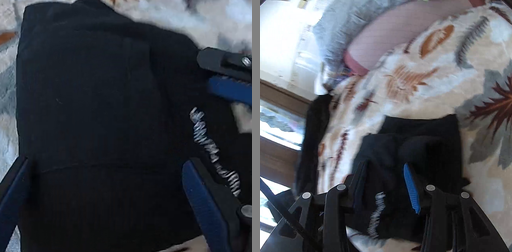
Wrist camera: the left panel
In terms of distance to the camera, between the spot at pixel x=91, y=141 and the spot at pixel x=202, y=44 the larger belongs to the spot at pixel x=202, y=44.
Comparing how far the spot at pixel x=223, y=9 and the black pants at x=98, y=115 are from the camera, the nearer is the black pants at x=98, y=115.
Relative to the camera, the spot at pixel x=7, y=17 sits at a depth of 0.194 m.
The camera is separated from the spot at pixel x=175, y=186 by 0.133 m.
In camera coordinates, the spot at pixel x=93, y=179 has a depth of 0.114 m.
